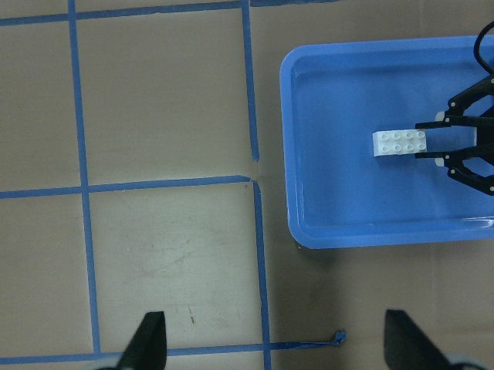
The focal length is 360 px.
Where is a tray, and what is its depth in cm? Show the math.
Location: (370, 235)
Edge pixels: (381, 40), (393, 244)
Apparent span = sqrt((393 - 381)^2 + (244 - 40)^2) = 204 px
True span ≈ 26.7 cm
Distance = focal length * true span / apparent span = 360 * 26.7 / 204 = 47.1 cm
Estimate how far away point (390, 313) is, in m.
0.141
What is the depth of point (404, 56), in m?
0.480
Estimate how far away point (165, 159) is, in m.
0.505
